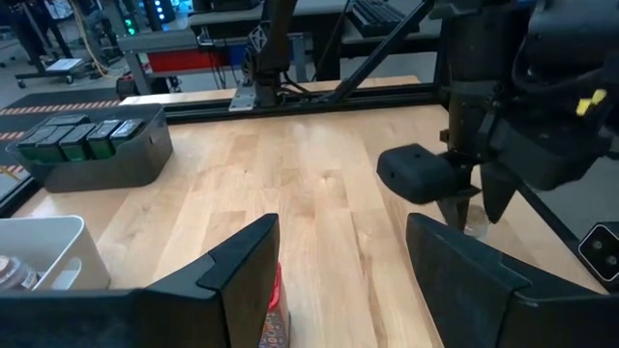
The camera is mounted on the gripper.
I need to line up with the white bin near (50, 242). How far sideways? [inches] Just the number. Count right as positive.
-11.5
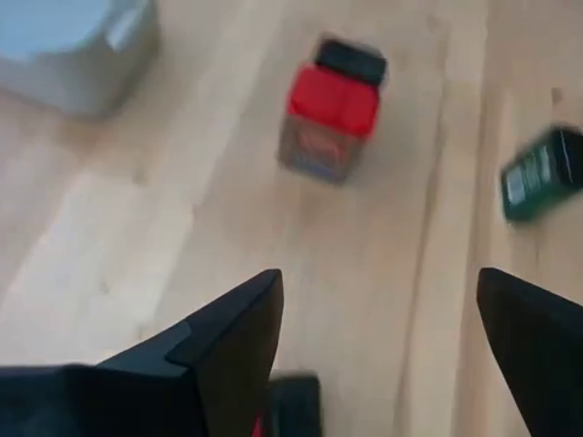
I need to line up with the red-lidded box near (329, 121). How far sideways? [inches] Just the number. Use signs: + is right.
-0.7
